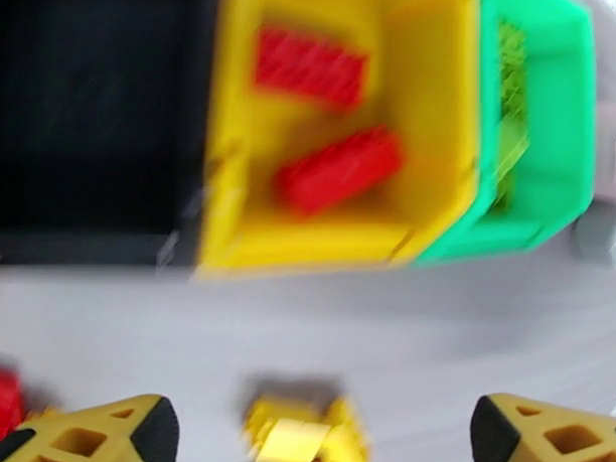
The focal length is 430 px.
Input: Identify which of the green bin seen at (560, 147) and the black bin seen at (77, 107) is farther from the gripper's fingertips.
Output: green bin
Input: Compared with the yellow bin seen at (429, 97), which side is the black bin seen at (77, 107) on in the image, left or right?
Output: left
Input: Down or up — which way should the gripper shift in the frame to retreat from the yellow bin seen at (429, 97)?
Output: down
Input: Does a 13 inches forward stroke of the gripper leave the fingertips short of the yellow bin seen at (429, 97)?
Output: no
